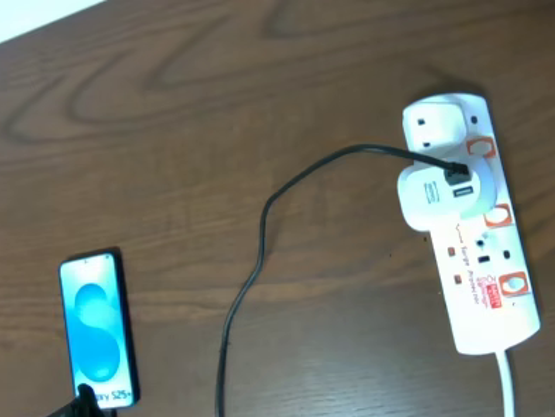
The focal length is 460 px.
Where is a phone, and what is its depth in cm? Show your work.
Location: (92, 283)
Endpoints: (88, 254), (108, 408)
Apparent size = √((108 − 88)² + (408 − 254)²) = 155 px
Actual size ≈ 16.0 cm
Distance = focal length × actual size ÷ apparent size = 460 × 16.0 ÷ 155 = 47.5 cm
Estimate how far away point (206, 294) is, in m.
0.447
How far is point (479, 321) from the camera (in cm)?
35.3
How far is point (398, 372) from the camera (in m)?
0.395
